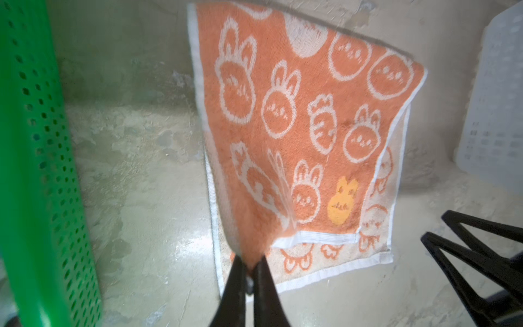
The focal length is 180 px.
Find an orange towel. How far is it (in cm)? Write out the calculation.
Pixel: (304, 93)
Endpoints: (303, 20), (328, 242)
Apparent span = √((328 - 303)² + (242 - 20)²) = 223 px
Physical span ≈ 24.2 cm
Depth = focal length · physical span / apparent span = 180 · 24.2 / 223 = 19.5 cm
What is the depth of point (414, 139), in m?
0.254
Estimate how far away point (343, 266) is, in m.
0.258
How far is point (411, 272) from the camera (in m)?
0.302
